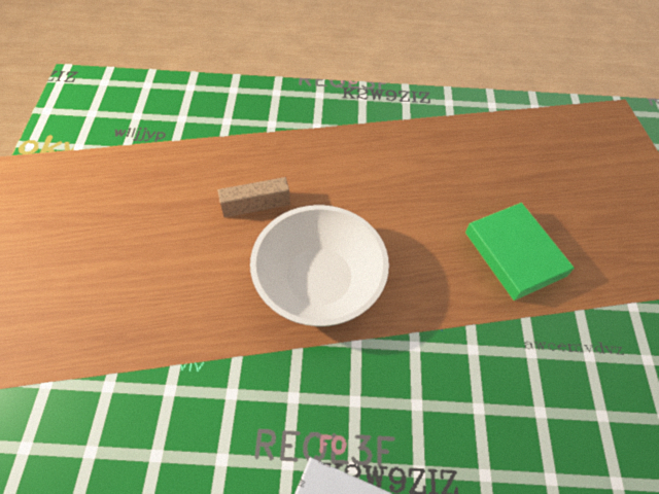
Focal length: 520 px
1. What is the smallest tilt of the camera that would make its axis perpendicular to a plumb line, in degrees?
58°
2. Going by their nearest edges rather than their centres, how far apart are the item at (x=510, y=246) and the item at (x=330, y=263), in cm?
8.9 cm
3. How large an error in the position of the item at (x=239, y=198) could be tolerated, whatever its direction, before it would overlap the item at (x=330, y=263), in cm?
2.6 cm
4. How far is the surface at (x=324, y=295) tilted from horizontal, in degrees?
0°
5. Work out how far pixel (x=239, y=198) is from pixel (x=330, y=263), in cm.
10.2 cm
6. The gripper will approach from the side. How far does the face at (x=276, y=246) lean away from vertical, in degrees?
46°
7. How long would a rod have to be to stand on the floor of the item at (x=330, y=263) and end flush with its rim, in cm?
2.6 cm
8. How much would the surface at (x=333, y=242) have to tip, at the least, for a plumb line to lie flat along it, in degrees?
55°
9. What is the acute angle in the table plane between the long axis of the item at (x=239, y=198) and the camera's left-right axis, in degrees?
15°
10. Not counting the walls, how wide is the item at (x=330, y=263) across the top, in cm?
10.7 cm
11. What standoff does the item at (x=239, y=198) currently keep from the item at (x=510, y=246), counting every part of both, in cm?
16.8 cm
